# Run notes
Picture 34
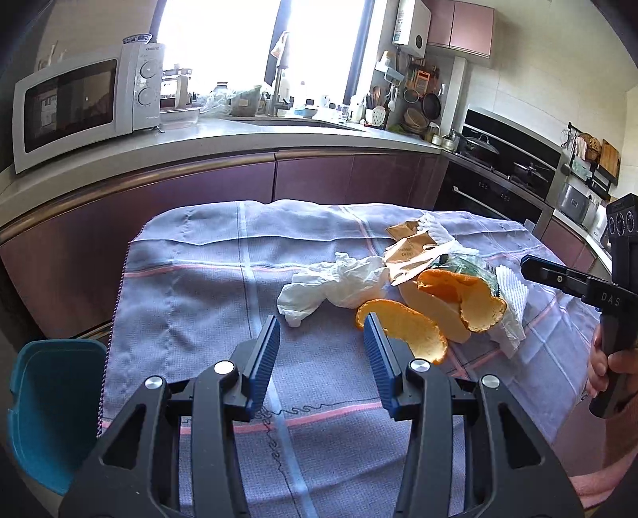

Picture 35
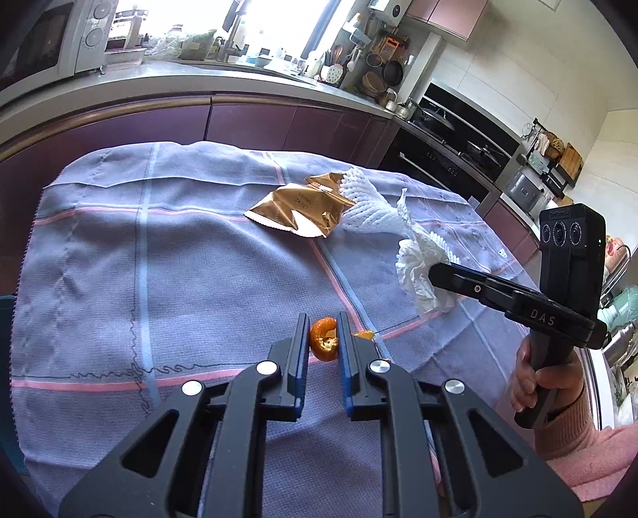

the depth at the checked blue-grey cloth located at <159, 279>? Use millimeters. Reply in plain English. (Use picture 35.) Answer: Approximately 141 millimetres.
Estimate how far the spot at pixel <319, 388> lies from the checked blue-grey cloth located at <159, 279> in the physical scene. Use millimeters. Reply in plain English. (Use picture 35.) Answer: approx 129 millimetres
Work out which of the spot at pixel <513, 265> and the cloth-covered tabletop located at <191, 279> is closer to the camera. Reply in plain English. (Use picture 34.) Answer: The closer one is the cloth-covered tabletop located at <191, 279>.
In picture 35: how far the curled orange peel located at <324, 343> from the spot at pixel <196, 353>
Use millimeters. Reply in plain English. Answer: 74 millimetres
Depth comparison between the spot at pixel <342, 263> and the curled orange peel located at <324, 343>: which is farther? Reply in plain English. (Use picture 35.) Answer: The farther one is the spot at pixel <342, 263>.
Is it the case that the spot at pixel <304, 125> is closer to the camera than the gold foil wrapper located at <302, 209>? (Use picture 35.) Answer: No.
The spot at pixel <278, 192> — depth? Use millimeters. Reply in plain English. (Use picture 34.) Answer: The spot at pixel <278, 192> sits about 623 millimetres away.
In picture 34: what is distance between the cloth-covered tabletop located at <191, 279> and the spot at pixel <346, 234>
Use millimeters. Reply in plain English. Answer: I'd say 193 millimetres.
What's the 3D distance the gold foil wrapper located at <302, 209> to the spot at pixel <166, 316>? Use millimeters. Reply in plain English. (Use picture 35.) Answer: About 174 millimetres apart.
